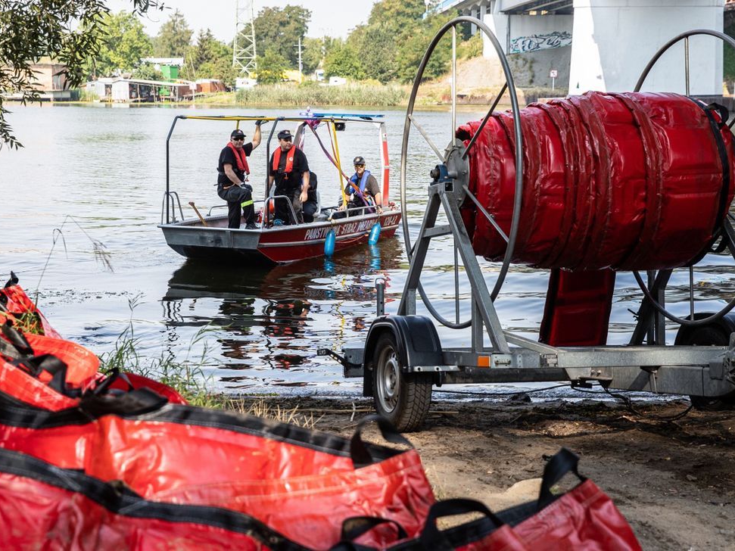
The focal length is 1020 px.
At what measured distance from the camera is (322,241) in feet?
59.7

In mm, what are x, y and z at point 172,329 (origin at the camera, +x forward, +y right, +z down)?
(13225, -2532, 702)

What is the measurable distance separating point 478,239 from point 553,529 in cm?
385

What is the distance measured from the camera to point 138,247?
21126mm

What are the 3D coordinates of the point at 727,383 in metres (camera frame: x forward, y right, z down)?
(5.80, 2.02, 0.61)

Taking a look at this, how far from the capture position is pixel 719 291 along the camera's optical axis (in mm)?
15470

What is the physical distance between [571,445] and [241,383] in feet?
14.4

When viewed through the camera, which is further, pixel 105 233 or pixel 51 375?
pixel 105 233

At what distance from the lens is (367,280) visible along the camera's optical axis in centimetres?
1738

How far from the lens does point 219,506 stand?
2774 mm

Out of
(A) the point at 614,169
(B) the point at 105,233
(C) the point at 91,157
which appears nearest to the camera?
(A) the point at 614,169

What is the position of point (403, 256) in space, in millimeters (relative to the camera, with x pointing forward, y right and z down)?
(20081, 711, -363)

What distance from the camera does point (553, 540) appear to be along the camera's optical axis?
9.22 ft

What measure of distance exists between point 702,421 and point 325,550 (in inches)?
191

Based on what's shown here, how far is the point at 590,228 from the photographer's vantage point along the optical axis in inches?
242

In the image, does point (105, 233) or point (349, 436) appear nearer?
point (349, 436)

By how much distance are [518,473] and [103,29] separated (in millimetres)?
5506

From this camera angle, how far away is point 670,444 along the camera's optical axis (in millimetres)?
6332

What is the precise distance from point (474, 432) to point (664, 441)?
1223 mm

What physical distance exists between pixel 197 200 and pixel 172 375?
2086 centimetres

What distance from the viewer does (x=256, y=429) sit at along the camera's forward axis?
3.00 metres

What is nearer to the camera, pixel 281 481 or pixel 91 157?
pixel 281 481

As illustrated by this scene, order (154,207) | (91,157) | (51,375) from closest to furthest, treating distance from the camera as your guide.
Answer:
(51,375), (154,207), (91,157)
